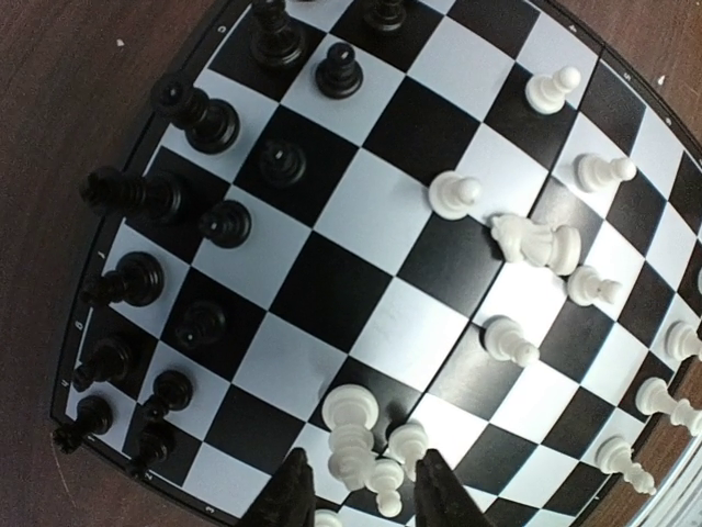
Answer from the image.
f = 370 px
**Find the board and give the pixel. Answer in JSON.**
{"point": [329, 288]}

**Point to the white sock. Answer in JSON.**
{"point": null}

